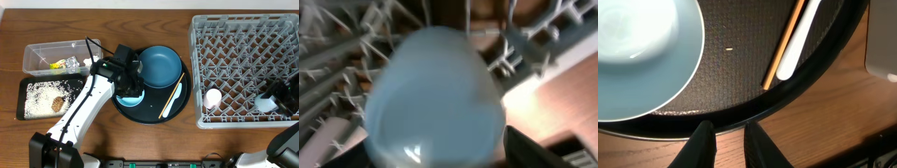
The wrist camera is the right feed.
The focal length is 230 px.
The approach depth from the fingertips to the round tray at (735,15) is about 0.141 m.
